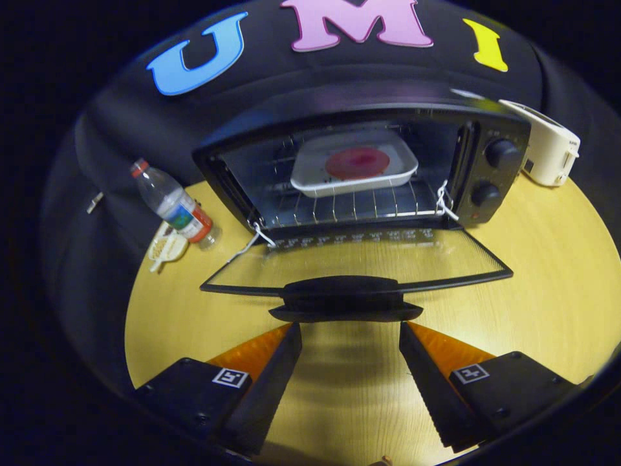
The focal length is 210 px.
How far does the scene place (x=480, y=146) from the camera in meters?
0.128

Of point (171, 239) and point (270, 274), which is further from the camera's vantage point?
point (171, 239)

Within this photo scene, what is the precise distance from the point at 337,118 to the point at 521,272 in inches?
12.12

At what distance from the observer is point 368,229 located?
260 mm

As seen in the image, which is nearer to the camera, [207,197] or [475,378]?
[475,378]

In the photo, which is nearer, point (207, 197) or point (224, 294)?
point (224, 294)

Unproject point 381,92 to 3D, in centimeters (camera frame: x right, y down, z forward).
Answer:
(6.3, -16.8, 16.2)

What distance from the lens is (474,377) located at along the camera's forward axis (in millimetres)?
43

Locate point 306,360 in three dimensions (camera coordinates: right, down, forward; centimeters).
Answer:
(-1.2, 16.5, 20.0)

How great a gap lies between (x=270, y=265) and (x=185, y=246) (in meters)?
0.233

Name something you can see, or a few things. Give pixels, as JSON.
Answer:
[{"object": "clear plastic bottle", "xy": [171, 204]}, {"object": "white rectangular tray", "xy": [354, 169]}, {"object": "wire rack", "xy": [352, 205]}, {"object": "white boxy appliance", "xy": [549, 150]}]

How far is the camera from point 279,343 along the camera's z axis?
0.114 m

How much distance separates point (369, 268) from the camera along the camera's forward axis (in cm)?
25.0

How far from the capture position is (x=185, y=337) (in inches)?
10.54

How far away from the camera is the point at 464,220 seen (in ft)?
0.684

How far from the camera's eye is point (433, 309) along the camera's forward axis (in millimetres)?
195

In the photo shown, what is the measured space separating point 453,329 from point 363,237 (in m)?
0.175
